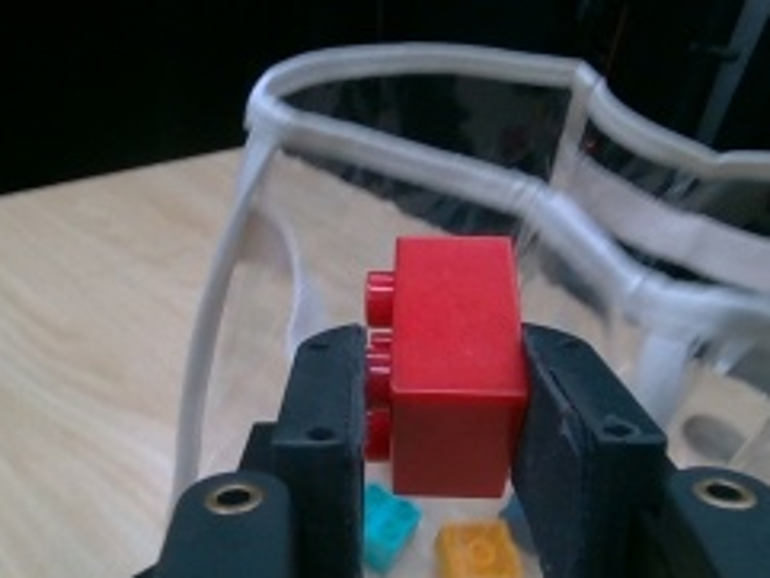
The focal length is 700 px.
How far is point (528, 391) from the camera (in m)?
0.09
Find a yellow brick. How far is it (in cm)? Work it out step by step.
Location: (474, 547)
Endpoints: (439, 562), (519, 562)
Size in pixels = 519 - 439 = 80 px
Actual size ~ 3.7 cm
Depth = focal length * actual size / size in pixels = 700 * 3.7 / 80 = 32.4 cm
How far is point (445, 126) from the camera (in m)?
0.35
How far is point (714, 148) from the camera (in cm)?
185.0
